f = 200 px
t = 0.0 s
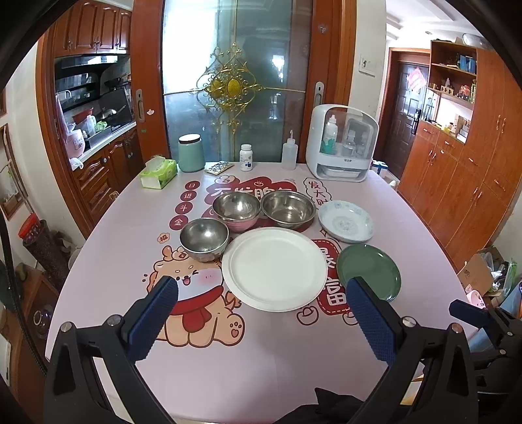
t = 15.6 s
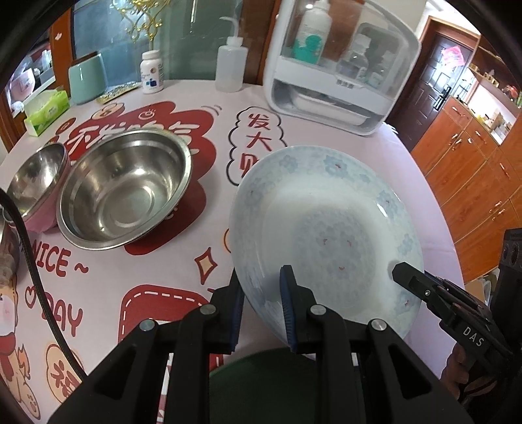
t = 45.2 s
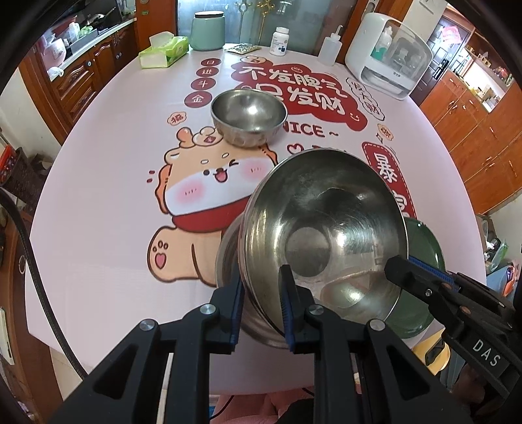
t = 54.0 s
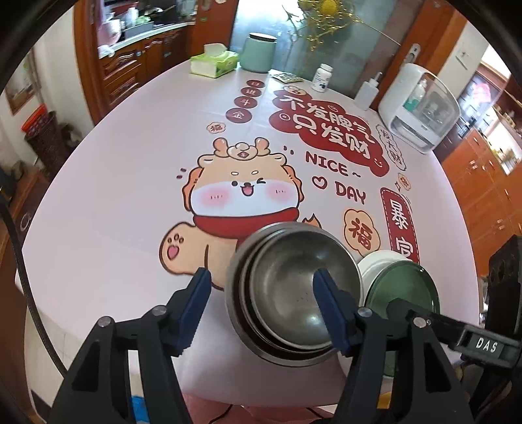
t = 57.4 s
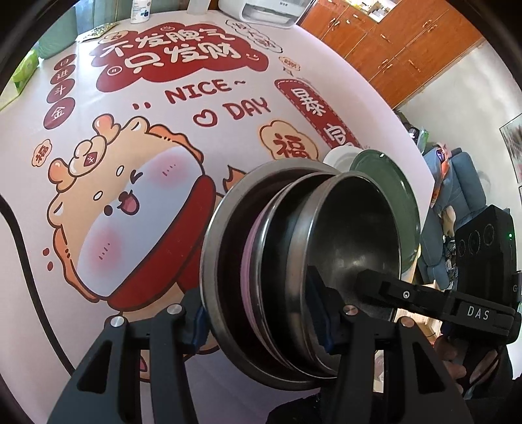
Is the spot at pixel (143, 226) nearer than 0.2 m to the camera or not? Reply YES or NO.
YES
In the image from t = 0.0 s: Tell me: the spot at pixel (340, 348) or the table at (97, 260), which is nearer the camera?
spot at pixel (340, 348)
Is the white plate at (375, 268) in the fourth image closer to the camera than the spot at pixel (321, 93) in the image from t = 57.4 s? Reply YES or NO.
YES
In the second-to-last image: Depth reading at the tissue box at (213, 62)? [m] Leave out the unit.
0.418
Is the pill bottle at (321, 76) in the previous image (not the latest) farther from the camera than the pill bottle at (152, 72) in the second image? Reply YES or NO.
YES
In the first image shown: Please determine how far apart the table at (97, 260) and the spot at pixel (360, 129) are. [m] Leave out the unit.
0.980
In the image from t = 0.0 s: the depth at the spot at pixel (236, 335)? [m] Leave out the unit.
0.316
